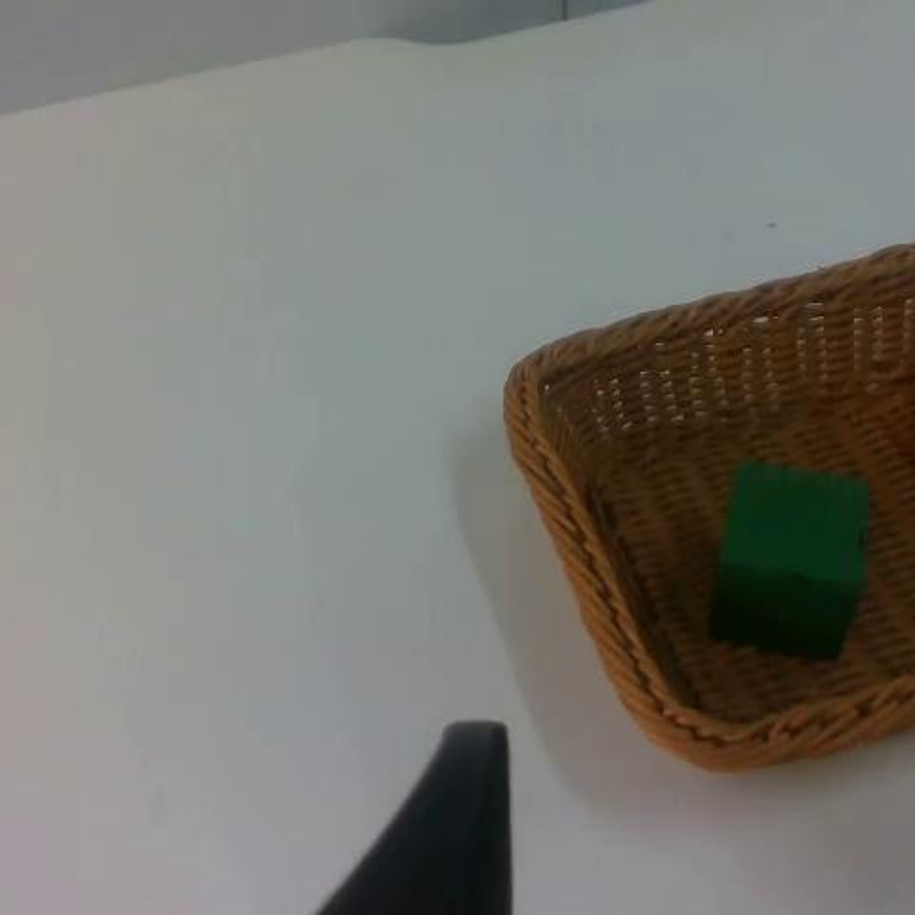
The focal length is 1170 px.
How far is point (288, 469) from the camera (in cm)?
51.1
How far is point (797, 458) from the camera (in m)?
0.50
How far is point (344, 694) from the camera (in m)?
0.44
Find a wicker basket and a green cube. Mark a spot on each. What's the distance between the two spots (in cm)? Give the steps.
Wicker basket: at (828, 370), depth ≈ 50.7 cm
Green cube: at (790, 586), depth ≈ 40.1 cm
Offset in the image plane ≈ 9.2 cm
Depth offset = 50.7 - 40.1 = 10.6 cm
Total distance = √(offset in the image plane² + depth offset²) = √(9.2² + 10.6²) = 14.0 cm
